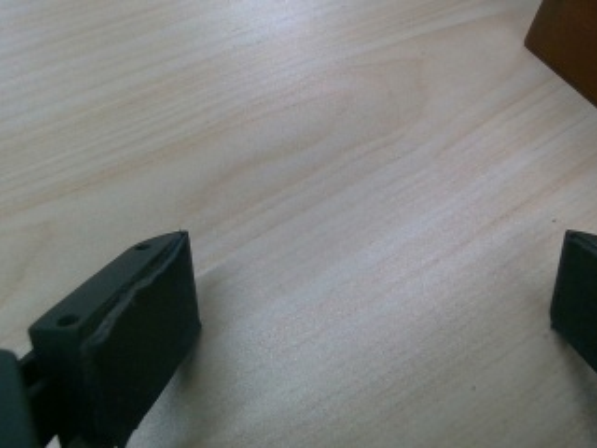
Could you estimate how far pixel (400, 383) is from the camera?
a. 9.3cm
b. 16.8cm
a
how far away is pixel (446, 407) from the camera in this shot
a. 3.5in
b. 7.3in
a
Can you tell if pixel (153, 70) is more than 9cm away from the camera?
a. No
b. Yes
b
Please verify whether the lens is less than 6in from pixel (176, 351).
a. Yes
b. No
a
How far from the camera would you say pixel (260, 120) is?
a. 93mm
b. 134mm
b
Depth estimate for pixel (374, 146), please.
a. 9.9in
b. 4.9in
b
